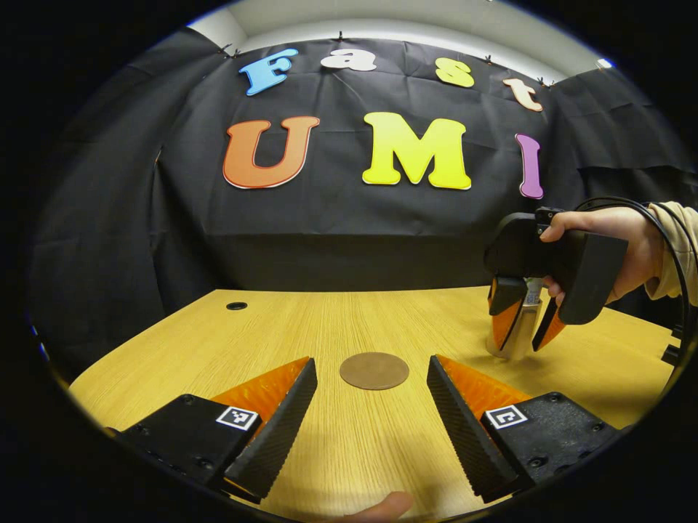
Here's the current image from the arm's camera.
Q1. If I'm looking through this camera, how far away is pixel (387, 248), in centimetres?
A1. Around 62.8 cm

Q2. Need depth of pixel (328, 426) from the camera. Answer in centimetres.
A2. Around 16.8 cm

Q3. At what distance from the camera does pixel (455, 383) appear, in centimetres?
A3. Around 10.1 cm

